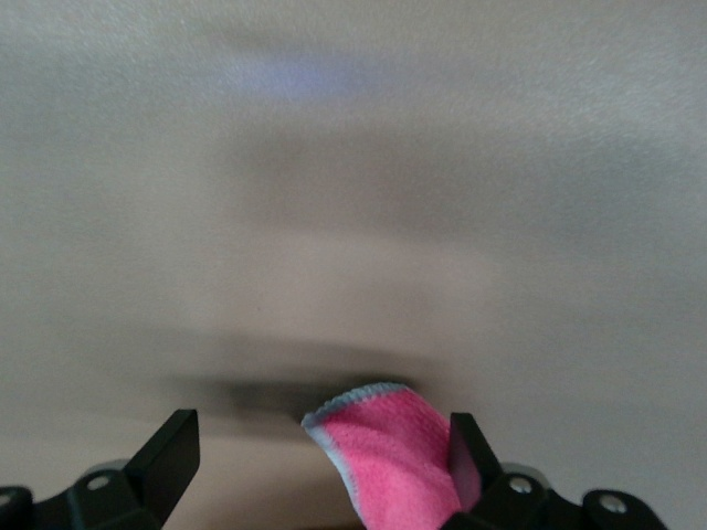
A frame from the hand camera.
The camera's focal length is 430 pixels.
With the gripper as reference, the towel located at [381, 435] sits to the right.
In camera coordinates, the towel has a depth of 149 millimetres.
